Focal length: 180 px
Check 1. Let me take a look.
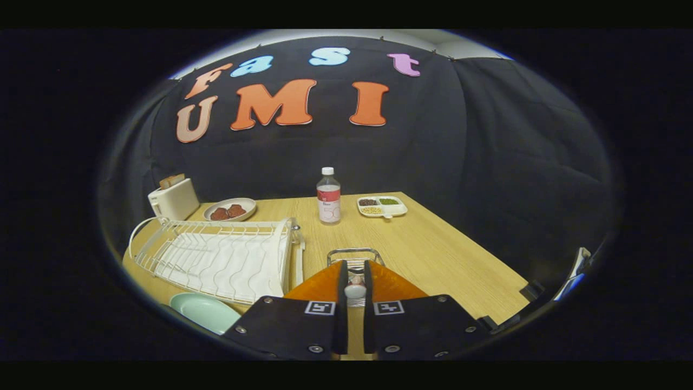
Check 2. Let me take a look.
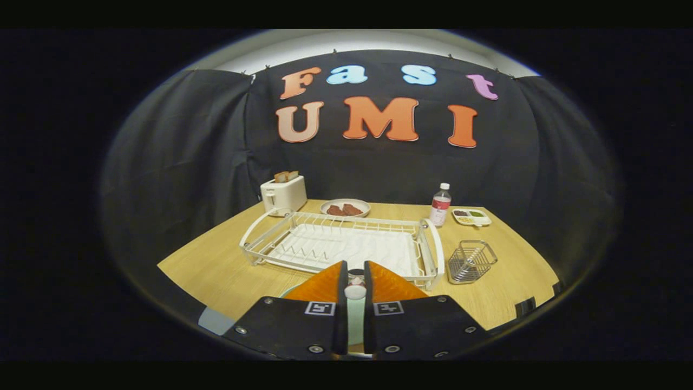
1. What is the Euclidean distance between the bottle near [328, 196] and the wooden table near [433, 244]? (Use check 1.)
roughly 29.6 cm
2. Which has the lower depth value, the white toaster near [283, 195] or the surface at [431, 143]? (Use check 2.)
the white toaster near [283, 195]
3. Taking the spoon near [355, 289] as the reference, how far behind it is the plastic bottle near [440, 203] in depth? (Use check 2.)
roughly 42.0 cm
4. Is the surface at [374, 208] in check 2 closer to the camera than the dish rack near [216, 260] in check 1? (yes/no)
no
